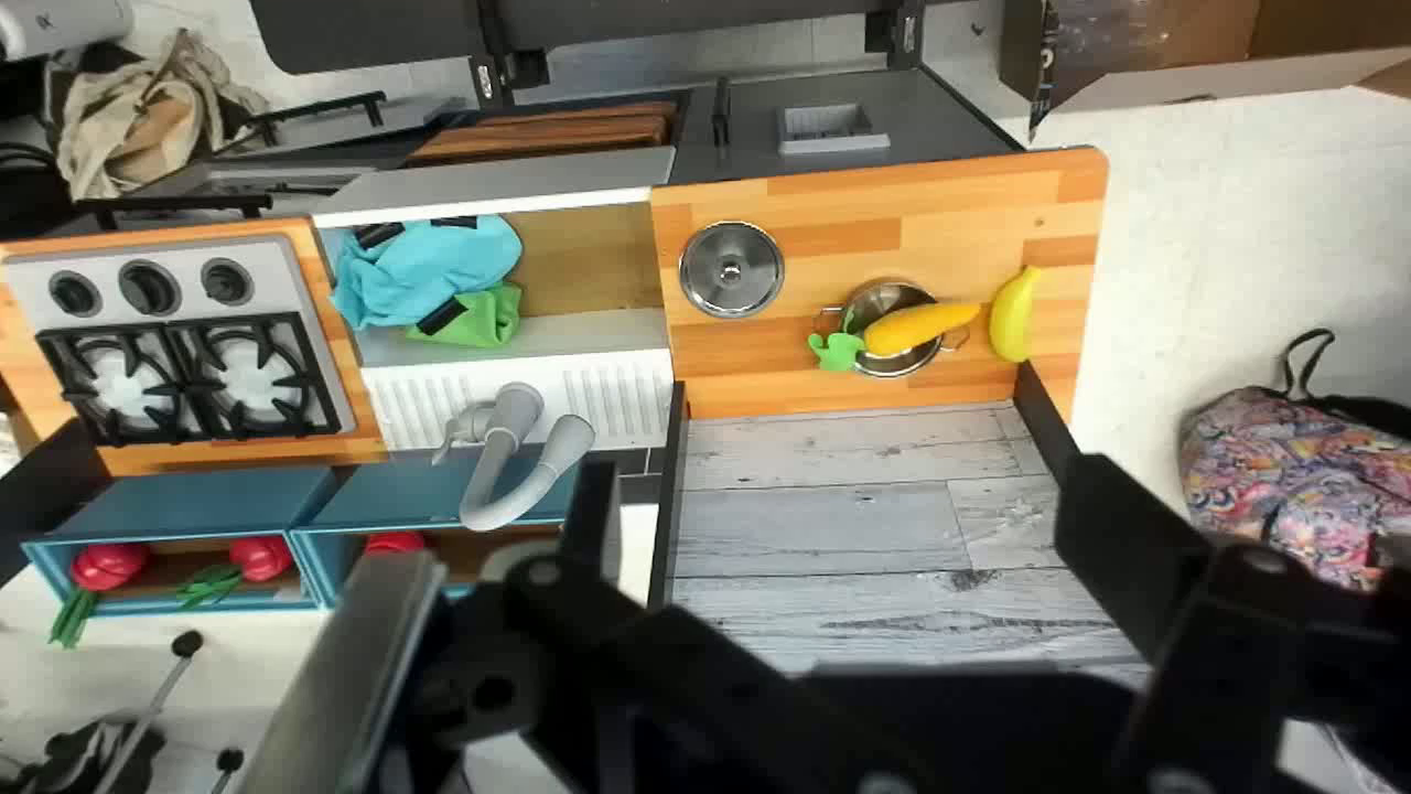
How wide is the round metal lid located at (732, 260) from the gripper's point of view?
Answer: That'd be about 9.7 centimetres.
